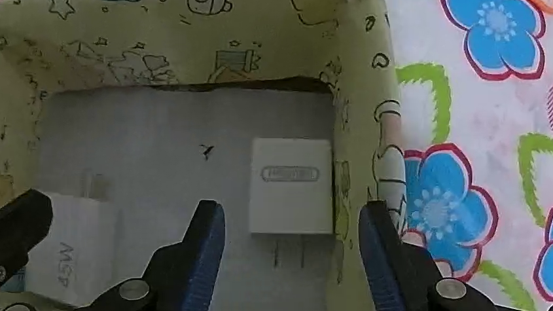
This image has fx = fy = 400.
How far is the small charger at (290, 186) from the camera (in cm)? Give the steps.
Real size ≈ 4.5 cm
Edges: (290, 234), (291, 138)
Size in pixels = √((291 - 290)² + (234 - 138)²) = 96 px
Distance from the camera = focal length · real size / size in pixels = 400 · 4.5 / 96 = 18.8 cm
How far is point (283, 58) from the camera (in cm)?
19.1
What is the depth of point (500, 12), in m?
0.26
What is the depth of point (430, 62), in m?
0.24
